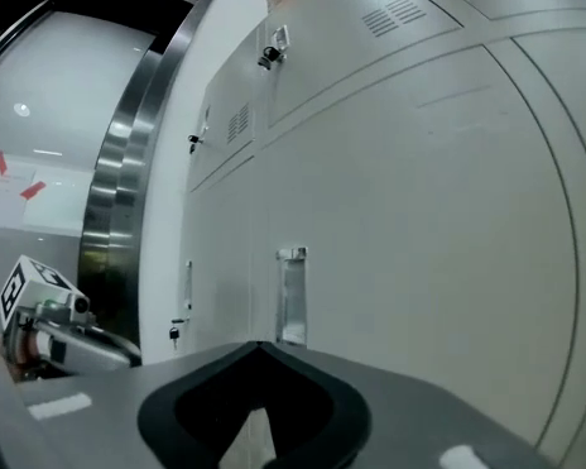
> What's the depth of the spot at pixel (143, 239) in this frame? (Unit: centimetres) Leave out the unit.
39
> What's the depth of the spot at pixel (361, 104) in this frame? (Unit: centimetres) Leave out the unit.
16
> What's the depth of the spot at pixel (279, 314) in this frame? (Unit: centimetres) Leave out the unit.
20
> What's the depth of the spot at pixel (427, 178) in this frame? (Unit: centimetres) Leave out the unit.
12
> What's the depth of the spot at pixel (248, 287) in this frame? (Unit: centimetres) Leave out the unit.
24
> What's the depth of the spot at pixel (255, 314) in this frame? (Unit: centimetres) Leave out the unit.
22
